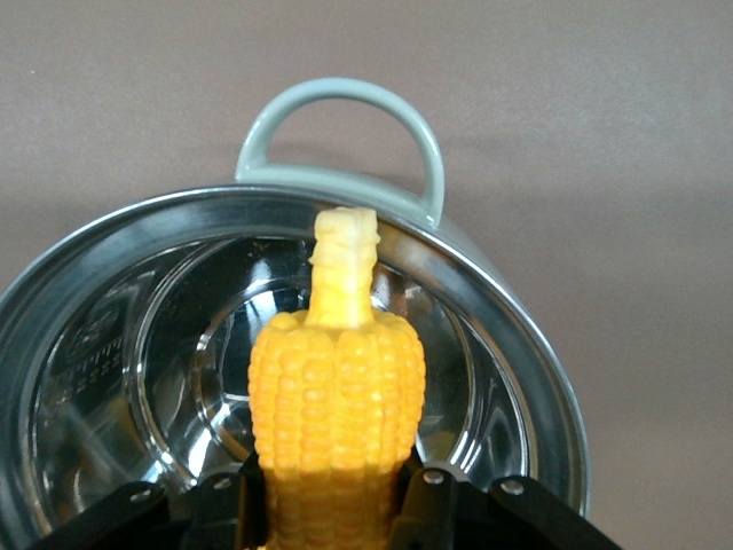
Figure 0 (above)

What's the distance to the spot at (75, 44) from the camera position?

~25.4 centimeters

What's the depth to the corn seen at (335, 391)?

~10.9 centimeters

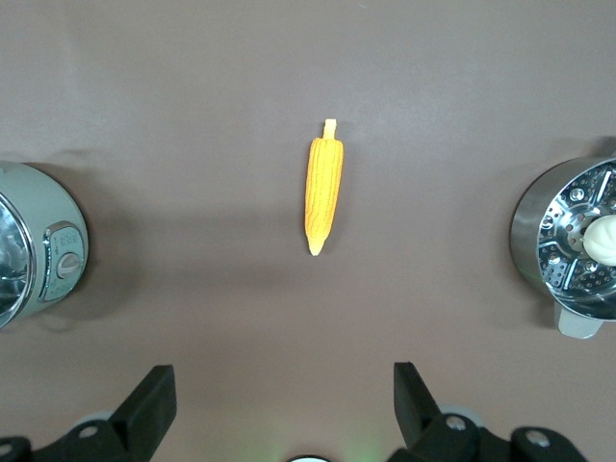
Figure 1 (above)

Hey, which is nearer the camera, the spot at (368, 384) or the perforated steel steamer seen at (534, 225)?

the perforated steel steamer seen at (534, 225)

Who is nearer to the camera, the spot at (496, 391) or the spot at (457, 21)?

the spot at (457, 21)

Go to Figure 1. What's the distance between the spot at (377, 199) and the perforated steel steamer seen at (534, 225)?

~22.9 centimeters

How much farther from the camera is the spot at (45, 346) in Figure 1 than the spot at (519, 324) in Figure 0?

52.5 centimeters

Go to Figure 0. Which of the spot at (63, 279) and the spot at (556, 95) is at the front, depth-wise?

the spot at (63, 279)

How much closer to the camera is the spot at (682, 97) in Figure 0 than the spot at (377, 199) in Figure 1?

34.5 centimeters

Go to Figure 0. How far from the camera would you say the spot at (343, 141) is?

~26.3 centimeters

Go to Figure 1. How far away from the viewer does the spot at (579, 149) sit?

~56.7 centimeters

